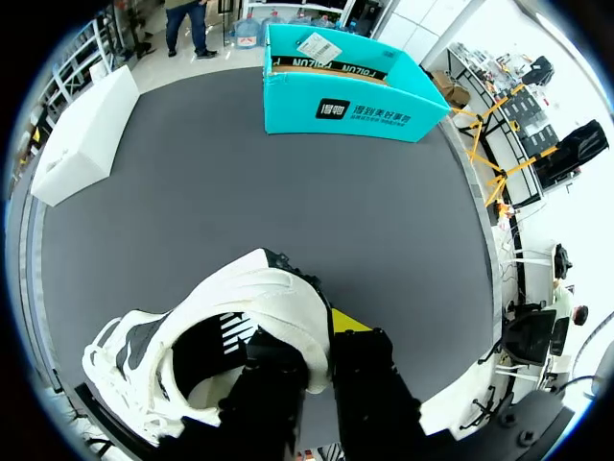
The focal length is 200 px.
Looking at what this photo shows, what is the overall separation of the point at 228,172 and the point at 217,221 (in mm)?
96

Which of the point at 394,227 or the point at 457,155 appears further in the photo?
the point at 457,155

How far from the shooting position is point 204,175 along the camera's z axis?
32.2 centimetres

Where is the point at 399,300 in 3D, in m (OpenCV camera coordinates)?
(0.158, 0.127, 0.366)

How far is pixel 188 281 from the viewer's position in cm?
28.1

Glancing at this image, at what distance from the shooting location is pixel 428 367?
1.158ft

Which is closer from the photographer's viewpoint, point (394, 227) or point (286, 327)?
point (286, 327)

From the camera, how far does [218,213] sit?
1.038 ft

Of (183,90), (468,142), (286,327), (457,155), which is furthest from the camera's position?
(468,142)

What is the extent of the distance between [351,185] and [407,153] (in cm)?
20.8

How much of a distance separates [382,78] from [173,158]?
26.04 inches

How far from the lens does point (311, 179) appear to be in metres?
0.371

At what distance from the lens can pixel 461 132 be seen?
1.940 metres

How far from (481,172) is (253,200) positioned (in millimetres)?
2680

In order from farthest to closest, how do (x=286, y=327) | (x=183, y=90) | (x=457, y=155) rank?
(x=457, y=155), (x=183, y=90), (x=286, y=327)

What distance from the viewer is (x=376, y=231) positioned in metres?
0.382

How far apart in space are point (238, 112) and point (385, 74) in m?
0.489

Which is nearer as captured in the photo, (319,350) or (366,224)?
(319,350)

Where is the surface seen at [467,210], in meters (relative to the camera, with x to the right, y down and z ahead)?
(0.437, -0.076, 0.479)

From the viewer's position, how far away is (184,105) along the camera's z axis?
0.336 meters

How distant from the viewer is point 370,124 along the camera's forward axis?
385 mm

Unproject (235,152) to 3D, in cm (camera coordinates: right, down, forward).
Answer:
(-16.6, -16.5, 34.5)

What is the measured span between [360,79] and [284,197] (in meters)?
0.482
